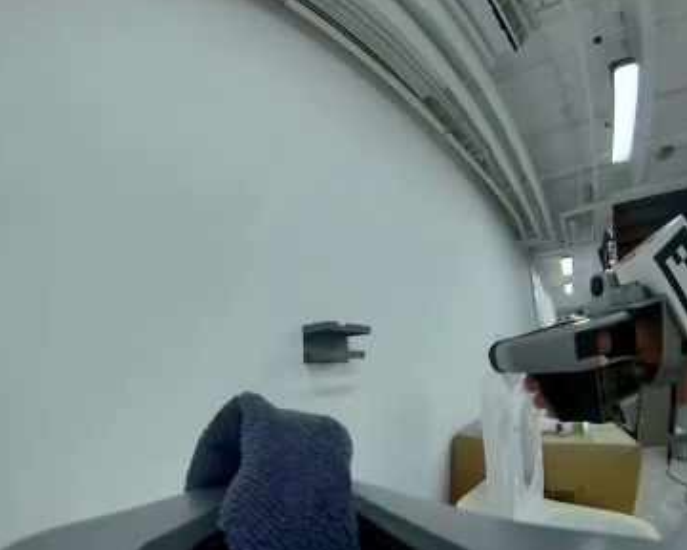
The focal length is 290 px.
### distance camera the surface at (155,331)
18.0 in

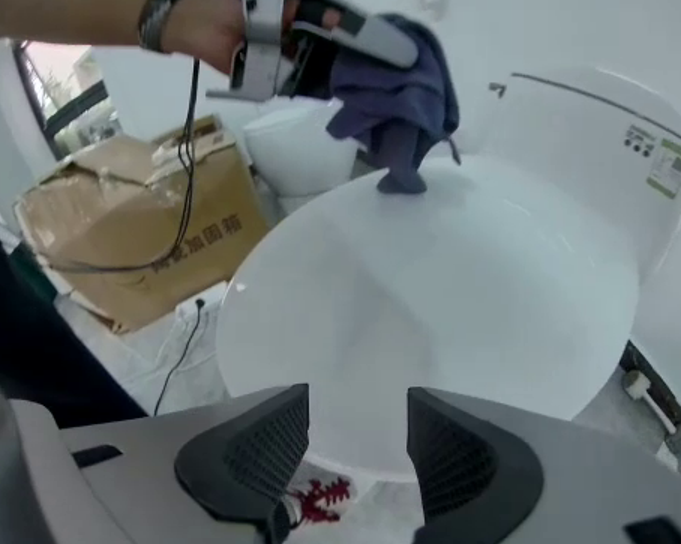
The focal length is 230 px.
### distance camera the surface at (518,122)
11.8 in

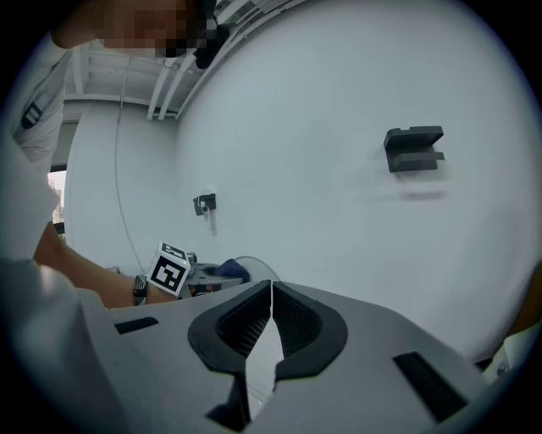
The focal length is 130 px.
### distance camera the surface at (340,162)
15.4 in

